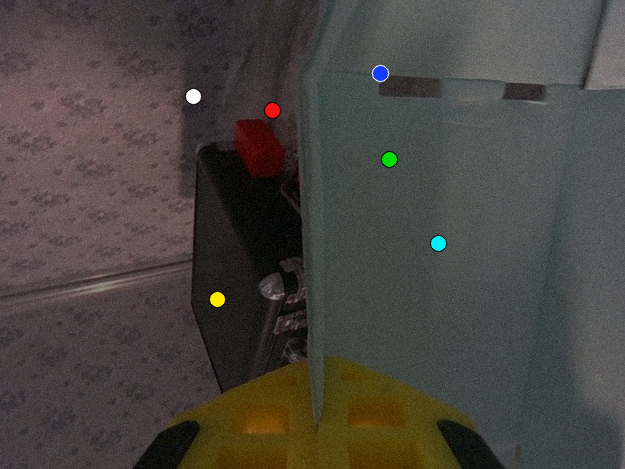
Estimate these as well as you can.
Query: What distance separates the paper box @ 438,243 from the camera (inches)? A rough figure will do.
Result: 5
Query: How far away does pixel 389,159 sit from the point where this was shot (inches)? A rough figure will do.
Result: 5
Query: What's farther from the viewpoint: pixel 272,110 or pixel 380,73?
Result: pixel 272,110
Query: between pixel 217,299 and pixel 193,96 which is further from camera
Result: pixel 193,96
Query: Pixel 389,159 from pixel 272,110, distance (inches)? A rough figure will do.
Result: 11
